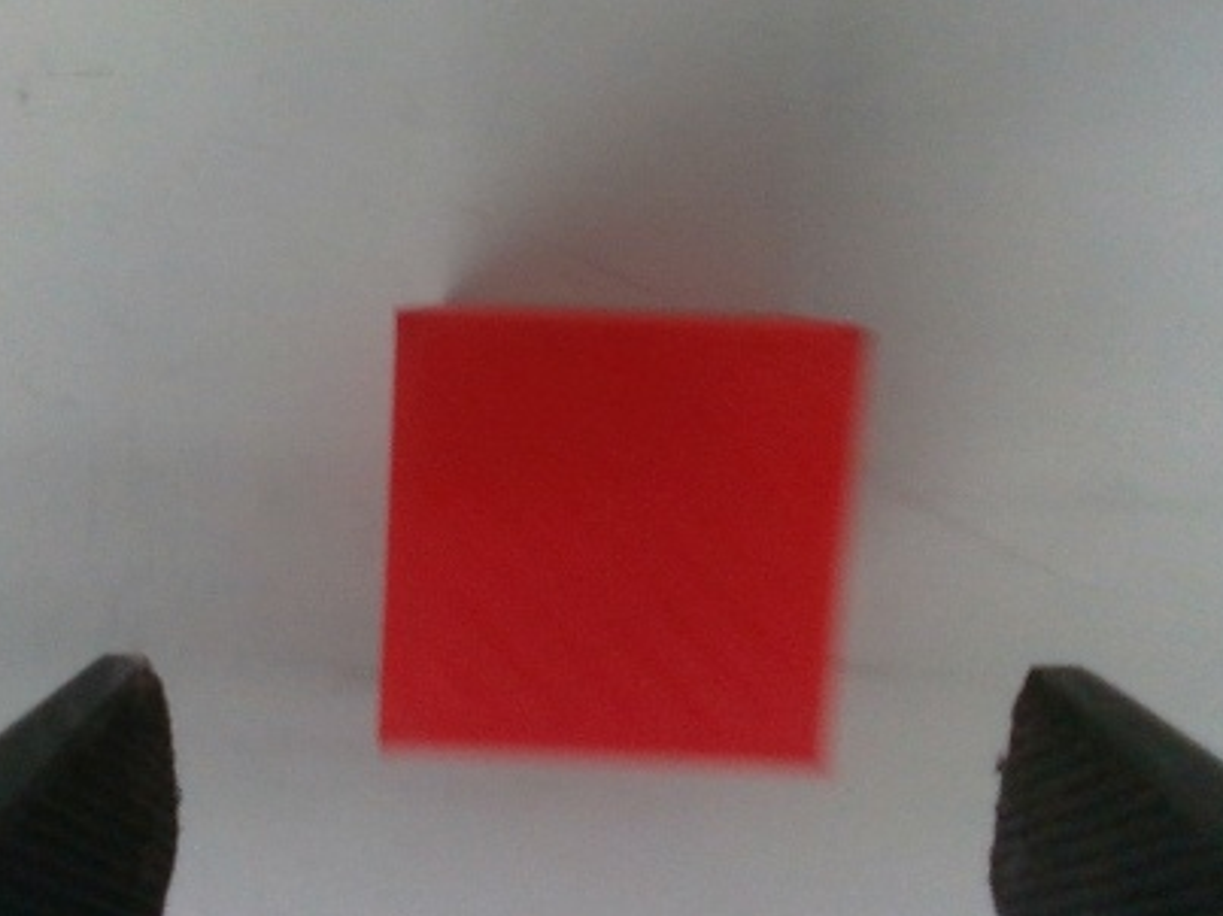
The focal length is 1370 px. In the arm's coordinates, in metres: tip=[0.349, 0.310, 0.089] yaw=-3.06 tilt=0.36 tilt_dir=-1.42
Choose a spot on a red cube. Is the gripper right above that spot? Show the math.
Red cube: pixel (620, 477)
Where the gripper would land: (570, 712)
Offset right in the image ≈ 0.005 m
Offset up in the image ≈ 0.025 m
Image right, in the arm's axes = (cos(yaw), sin(yaw)) = (cos(-3.06), sin(-3.06)) = (-0.997, -0.082)
Image up, in the arm's axes = (-sin(yaw), cos(yaw)) = (0.082, -0.997)
Move = offset right * image right + offset up * image up = 0.005 * (-0.997, -0.082) + 0.025 * (0.082, -0.997) = (-0.003, -0.025) m
Goal = tip + move = (0.349, 0.310) + (-0.003, -0.025) = (0.346, 0.285) m
Distance to move = sqrt((-0.003)^2 + (-0.025)^2) = 0.025 m
Lined up (within 0.02 m)? 0.025 >= 0.02, so no
